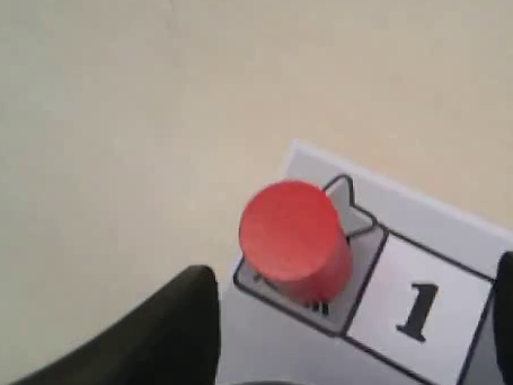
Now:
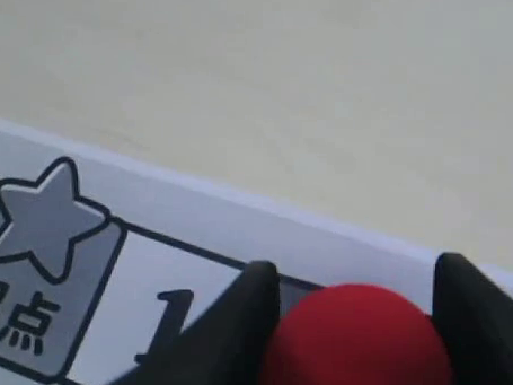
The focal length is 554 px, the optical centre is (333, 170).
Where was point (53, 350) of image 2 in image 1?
[336, 312]
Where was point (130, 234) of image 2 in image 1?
[390, 236]
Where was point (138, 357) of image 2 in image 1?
[398, 327]
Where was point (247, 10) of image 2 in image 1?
[480, 82]
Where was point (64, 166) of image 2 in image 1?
[344, 181]
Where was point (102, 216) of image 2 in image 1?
[370, 220]
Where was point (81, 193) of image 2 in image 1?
[355, 202]
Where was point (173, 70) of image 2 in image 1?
[422, 120]
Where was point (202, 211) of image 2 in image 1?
[445, 229]
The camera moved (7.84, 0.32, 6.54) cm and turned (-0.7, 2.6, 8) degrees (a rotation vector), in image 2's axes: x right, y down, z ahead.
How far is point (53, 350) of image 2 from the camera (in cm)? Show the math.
Same point in image 1: (336, 312)
Lens distortion: small
With the camera's turn undone = (336, 312) rotated by (0.7, -2.6, -8) degrees = (330, 305)
Parallax in x = 330 − 53 = 277 px
Pixels from centre = 330 − 333 = -3 px
Depth = (focal length × move right − pixels from centre × move ahead) / parallax = (554 × 7.84 − (-3) × 6.54) / 277 = (4343.36 − (-19.62)) / 277 = 4362.98 / 277 = 15.8 cm
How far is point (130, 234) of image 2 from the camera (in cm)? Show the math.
Same point in image 1: (390, 236)
Lens distortion: small
With the camera's turn undone = (390, 236) rotated by (0.7, -2.6, -8) degrees = (373, 222)
Parallax in x = 373 − 130 = 243 px
Pixels from centre = 373 − 333 = 40 px
Depth = (focal length × move right − pixels from centre × move ahead) / parallax = (554 × 7.84 − 40 × 6.54) / 243 = (4343.36 − 261.6) / 243 = 4081.76 / 243 = 16.8 cm
